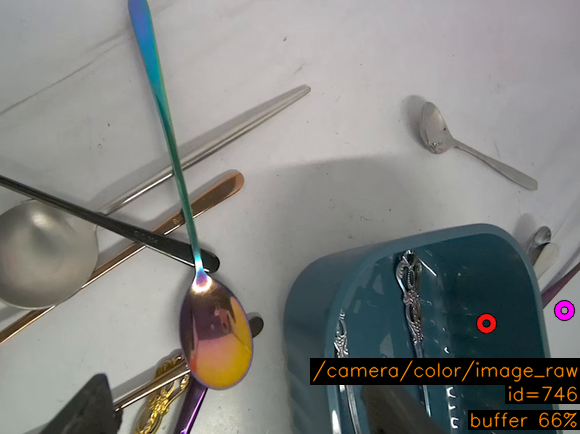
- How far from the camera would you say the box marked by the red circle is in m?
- Roughly 0.267 m
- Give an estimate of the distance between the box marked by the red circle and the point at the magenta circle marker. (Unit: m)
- Roughly 0.185 m
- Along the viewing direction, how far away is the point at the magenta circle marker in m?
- Roughly 0.394 m
